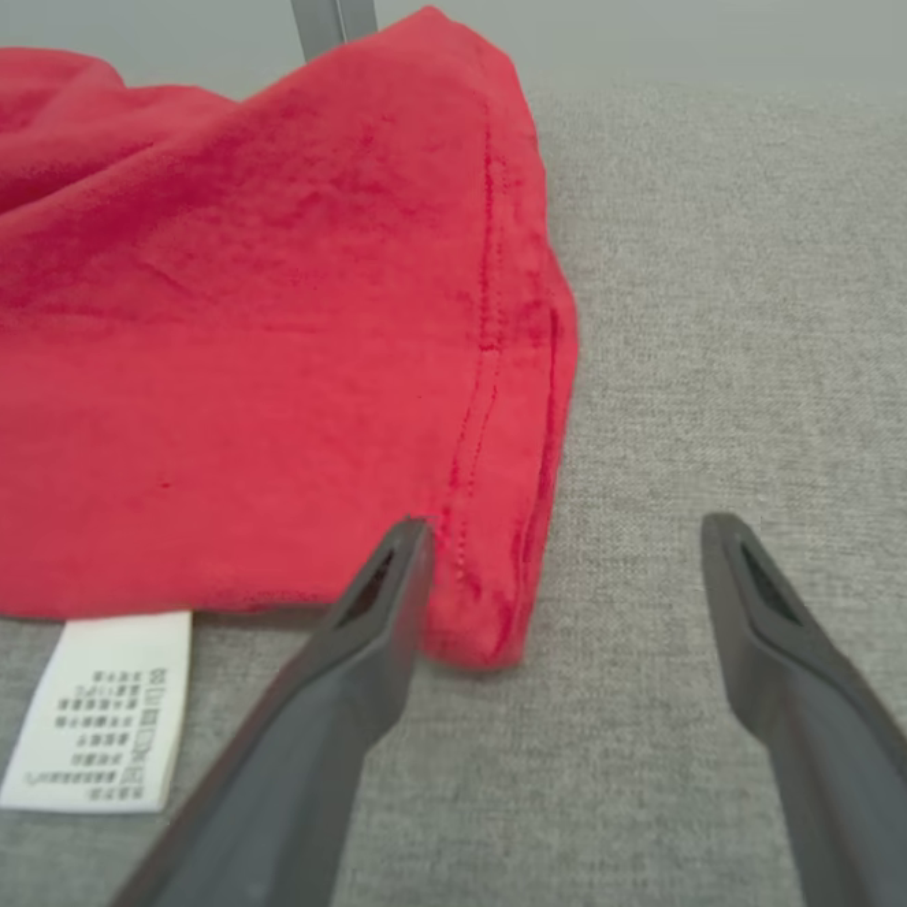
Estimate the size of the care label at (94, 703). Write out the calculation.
Real span ≈ 3.2 cm
Endpoints: (85, 813), (102, 620)
Span in pixels = sqrt((102 - 85)^2 + (813 - 620)^2) = 194 px
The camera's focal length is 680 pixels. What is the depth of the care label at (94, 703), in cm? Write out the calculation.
Distance = focal length * real span / span in pixels = 680 * 3.2 / 194 = 11.2 cm
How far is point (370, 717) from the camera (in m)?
0.082
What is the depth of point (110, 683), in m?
0.115
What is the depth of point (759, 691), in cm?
8.2
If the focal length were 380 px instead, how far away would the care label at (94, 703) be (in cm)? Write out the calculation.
Distance = focal length * real span / span in pixels = 380 * 3.2 / 194 = 6.3 cm
